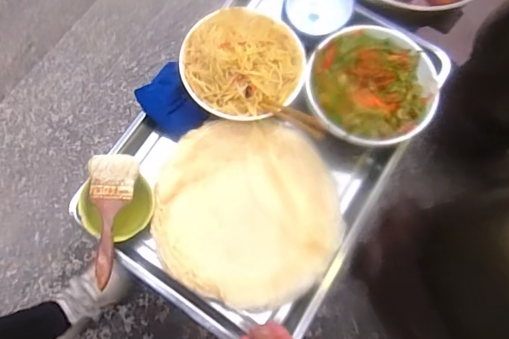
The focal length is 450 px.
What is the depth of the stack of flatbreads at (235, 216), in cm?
70.3
